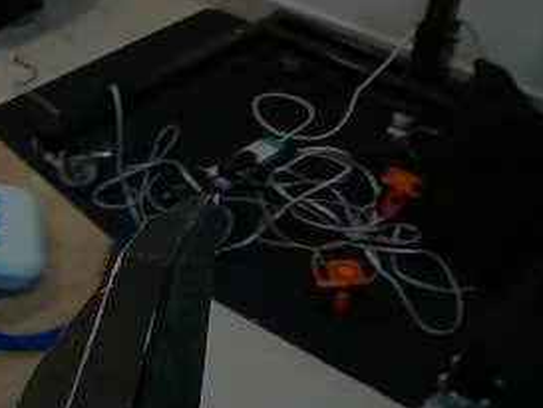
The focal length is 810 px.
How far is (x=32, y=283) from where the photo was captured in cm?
36.4

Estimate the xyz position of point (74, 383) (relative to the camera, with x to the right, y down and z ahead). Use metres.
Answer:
(-0.018, 0.016, 0.075)

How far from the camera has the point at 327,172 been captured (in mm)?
1530

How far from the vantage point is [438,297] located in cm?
131.9

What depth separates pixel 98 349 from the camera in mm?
78

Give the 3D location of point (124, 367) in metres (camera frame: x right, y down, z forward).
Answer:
(-0.013, 0.015, 0.075)

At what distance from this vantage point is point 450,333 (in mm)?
1258

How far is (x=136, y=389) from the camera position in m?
0.073

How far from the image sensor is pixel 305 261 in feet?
4.460

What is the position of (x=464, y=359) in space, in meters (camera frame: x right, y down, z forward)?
(0.263, 0.210, 1.097)

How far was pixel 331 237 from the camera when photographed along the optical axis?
139.5 cm

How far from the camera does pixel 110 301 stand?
0.276 feet
